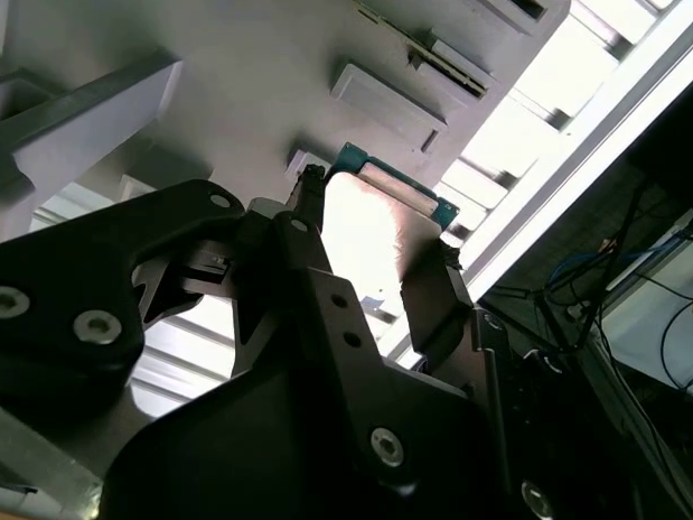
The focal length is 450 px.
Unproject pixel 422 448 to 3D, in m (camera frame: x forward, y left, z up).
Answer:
(0.066, -0.011, -0.028)

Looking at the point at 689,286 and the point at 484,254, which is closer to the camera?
the point at 484,254

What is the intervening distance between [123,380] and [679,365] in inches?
65.95

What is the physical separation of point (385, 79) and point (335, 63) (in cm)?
2.5

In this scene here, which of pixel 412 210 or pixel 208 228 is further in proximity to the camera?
pixel 412 210

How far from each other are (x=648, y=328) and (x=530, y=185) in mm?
1269

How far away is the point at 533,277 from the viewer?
4.358 ft

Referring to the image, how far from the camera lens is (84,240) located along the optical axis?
77mm

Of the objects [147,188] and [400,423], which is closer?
[400,423]

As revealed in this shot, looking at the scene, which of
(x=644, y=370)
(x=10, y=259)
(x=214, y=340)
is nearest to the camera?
(x=10, y=259)

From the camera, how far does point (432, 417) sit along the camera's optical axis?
7.9 cm

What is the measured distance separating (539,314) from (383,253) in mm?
1284

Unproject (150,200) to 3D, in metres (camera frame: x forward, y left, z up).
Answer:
(0.095, 0.042, 0.013)

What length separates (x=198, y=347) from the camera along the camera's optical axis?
1.071 ft

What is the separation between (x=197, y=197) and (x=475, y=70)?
14.2 centimetres

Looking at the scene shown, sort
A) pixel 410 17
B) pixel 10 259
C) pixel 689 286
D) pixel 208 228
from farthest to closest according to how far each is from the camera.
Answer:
pixel 689 286
pixel 410 17
pixel 208 228
pixel 10 259

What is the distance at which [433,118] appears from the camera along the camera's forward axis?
0.701 ft

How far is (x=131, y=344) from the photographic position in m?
0.064

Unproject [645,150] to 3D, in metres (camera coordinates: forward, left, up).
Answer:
(1.067, -0.720, 0.263)

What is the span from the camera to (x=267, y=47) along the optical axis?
0.673 ft

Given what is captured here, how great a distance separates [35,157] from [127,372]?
90 mm

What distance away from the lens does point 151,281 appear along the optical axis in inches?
3.64

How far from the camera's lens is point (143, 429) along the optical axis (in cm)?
6.0
